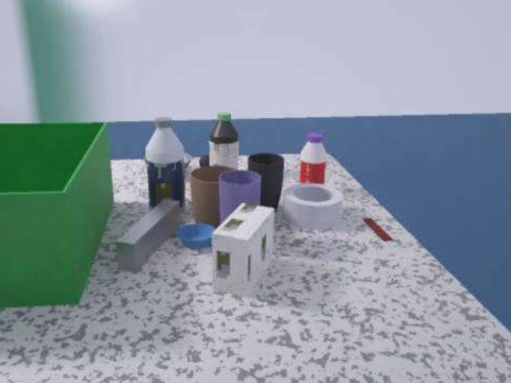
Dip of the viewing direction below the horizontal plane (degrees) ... 22
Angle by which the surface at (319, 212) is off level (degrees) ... 90
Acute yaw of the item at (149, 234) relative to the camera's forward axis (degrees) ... 15
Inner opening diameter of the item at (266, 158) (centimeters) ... 6.5
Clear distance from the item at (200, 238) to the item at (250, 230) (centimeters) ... 5.2
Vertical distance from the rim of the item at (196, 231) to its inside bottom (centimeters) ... 1.9
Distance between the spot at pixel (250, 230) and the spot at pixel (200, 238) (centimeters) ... 18.7
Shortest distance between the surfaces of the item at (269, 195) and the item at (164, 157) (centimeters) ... 11.9
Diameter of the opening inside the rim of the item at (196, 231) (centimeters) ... 6.2
